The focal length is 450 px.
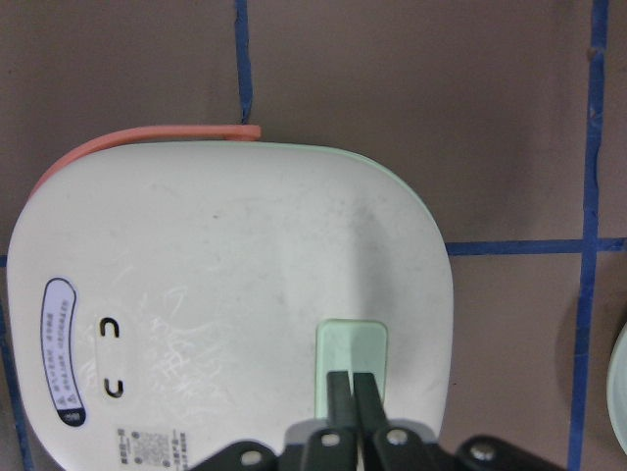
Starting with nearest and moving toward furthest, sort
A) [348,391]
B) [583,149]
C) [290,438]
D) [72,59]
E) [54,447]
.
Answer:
[348,391], [290,438], [54,447], [583,149], [72,59]

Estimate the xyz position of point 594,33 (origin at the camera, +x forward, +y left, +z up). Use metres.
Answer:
(0.299, -0.182, 0.132)

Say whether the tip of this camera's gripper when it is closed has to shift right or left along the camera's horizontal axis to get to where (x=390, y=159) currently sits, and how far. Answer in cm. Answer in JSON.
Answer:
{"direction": "right", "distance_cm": 4.1}

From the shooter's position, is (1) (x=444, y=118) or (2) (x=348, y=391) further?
(1) (x=444, y=118)

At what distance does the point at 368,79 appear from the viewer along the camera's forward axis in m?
0.322

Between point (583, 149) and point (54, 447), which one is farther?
point (583, 149)

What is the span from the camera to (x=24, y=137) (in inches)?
14.26

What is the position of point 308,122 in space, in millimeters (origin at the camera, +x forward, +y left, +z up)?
(333, 8, 81)

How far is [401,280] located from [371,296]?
12mm

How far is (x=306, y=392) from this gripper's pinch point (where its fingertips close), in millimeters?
19

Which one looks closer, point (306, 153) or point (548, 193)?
point (306, 153)

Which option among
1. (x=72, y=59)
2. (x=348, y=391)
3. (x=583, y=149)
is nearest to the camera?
(x=348, y=391)

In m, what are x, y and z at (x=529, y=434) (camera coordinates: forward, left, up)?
(0.359, -0.167, -0.160)

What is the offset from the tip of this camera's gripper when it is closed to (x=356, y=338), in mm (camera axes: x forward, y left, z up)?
(4, -2, 22)

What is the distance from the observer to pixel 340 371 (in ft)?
0.514

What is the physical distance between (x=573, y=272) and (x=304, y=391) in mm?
252

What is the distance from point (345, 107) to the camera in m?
0.328

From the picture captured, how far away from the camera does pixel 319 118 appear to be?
0.332 metres

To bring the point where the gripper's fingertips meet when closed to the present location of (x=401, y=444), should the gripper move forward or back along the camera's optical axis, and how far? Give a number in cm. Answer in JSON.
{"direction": "back", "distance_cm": 4.8}

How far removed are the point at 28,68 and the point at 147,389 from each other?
0.302 meters

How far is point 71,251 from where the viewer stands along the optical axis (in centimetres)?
17.2

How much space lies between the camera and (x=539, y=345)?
34.4 centimetres

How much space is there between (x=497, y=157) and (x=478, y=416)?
0.204 meters

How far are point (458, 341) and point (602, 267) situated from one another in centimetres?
11.7

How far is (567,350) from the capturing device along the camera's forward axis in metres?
0.342

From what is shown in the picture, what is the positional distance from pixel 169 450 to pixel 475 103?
28.0 centimetres

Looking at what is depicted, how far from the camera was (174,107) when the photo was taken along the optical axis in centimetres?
34.3
